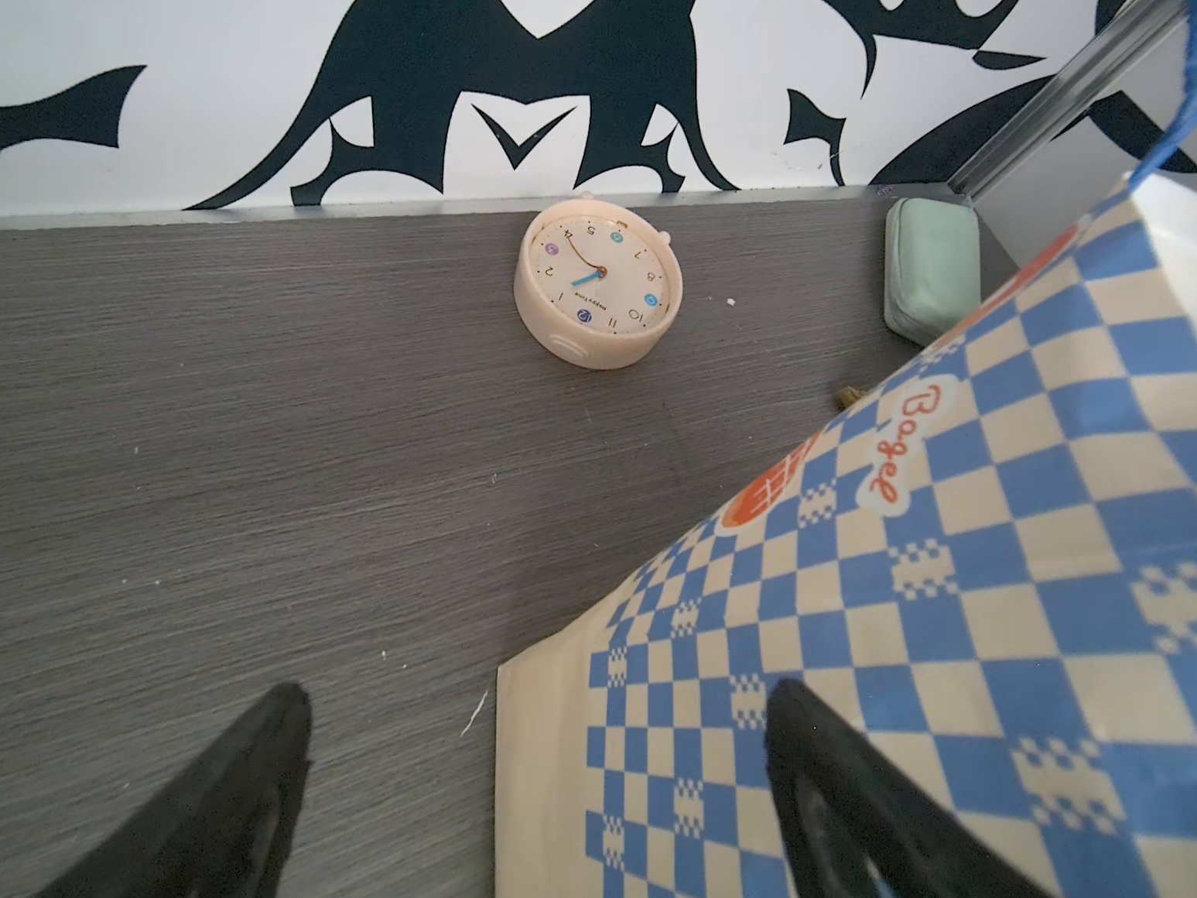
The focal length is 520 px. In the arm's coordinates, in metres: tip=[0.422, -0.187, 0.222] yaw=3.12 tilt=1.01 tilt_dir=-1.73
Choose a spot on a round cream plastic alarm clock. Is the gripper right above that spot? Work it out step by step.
Round cream plastic alarm clock: pixel (599, 285)
Going straight down, the gripper lands at: (443, 733)
Gap right in the image ≈ 0.091 m
Gap up in the image ≈ 0.268 m
Image right, in the arm's axes = (cos(yaw), sin(yaw)) = (cos(3.12), sin(3.12)) = (-1.000, 0.022)
Image up, in the arm's axes = (-sin(yaw), cos(yaw)) = (-0.022, -1.000)
Move = gap right × image right + gap up × image up = 0.091 × (-1.000, 0.022) + 0.268 × (-0.022, -1.000) = (-0.097, -0.266) m
Goal = tip + move = (0.422, -0.187) + (-0.097, -0.266) = (0.325, -0.453) m
Distance to move = √((-0.097)² + (-0.266)²) = 0.283 m
Lined up (within 0.02 m)? 0.283 ≥ 0.02, so no
